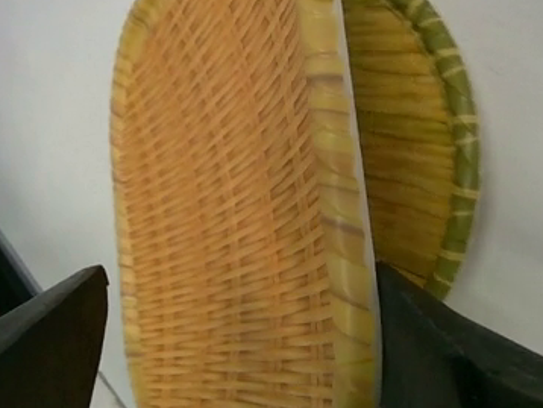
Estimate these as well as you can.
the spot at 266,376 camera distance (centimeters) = 20.2
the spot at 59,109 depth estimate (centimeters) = 39.2
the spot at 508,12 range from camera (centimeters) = 19.8
